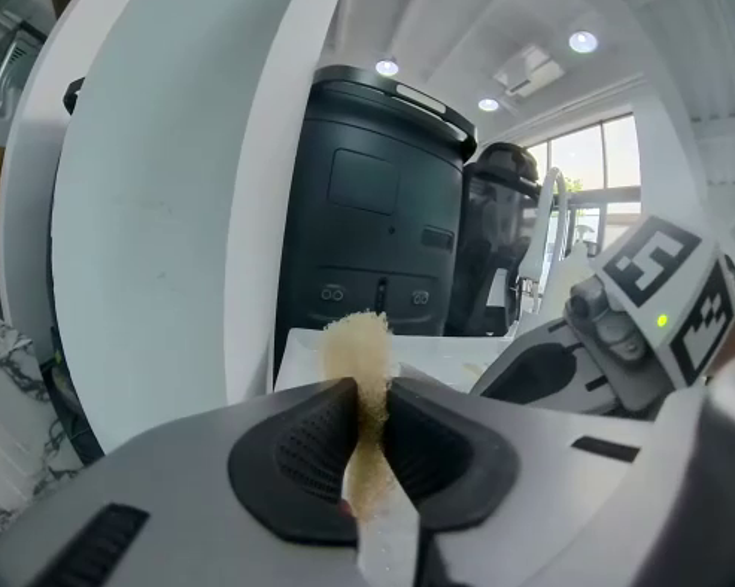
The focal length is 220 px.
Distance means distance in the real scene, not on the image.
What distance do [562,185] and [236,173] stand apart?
458 millimetres

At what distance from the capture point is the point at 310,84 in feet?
1.003

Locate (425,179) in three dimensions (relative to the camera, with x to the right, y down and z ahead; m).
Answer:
(0.145, -0.279, 0.501)

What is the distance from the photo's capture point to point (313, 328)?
19.17 inches

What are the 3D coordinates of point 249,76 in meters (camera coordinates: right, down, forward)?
(-0.087, -0.158, 0.110)

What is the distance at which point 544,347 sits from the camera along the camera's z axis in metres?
0.145

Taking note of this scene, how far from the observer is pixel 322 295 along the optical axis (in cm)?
47.6

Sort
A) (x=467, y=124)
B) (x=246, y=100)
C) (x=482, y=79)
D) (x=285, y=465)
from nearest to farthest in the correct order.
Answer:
(x=285, y=465) → (x=246, y=100) → (x=467, y=124) → (x=482, y=79)

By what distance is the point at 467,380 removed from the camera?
0.346 m

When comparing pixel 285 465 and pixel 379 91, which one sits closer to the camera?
pixel 285 465

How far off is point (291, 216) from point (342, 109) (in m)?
0.263

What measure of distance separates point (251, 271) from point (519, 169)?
0.950 metres

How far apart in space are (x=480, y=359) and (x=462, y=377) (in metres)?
0.082

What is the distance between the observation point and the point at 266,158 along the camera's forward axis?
18.2 centimetres

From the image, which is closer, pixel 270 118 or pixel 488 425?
pixel 488 425

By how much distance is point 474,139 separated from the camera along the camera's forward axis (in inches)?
19.24

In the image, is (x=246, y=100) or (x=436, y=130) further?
(x=436, y=130)

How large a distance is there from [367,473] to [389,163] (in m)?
0.527

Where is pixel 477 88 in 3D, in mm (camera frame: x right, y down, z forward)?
(2831, -5095, 3989)

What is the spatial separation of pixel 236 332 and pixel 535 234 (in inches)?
13.45

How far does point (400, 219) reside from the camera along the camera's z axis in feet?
1.628

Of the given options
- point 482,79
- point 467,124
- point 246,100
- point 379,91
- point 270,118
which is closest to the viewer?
point 246,100

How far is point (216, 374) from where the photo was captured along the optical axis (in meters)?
0.160
